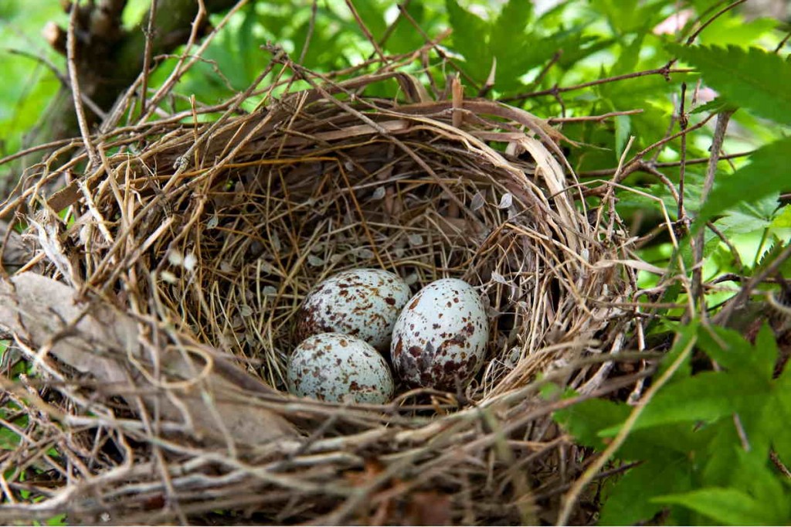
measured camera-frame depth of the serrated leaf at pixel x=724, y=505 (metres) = 0.153
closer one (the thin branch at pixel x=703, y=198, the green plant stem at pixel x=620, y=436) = green plant stem
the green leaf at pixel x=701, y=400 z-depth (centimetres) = 16.1
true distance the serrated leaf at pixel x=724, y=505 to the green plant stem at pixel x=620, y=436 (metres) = 0.019
